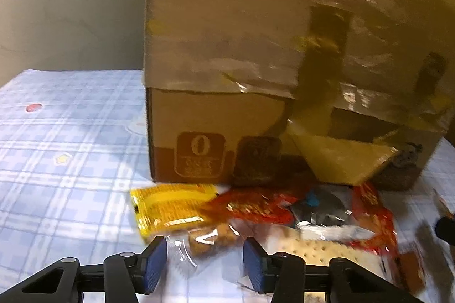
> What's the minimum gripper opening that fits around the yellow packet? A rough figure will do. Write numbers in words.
Five centimetres
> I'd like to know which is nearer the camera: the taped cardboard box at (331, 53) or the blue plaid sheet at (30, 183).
The taped cardboard box
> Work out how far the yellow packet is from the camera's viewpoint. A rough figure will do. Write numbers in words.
Eighteen centimetres
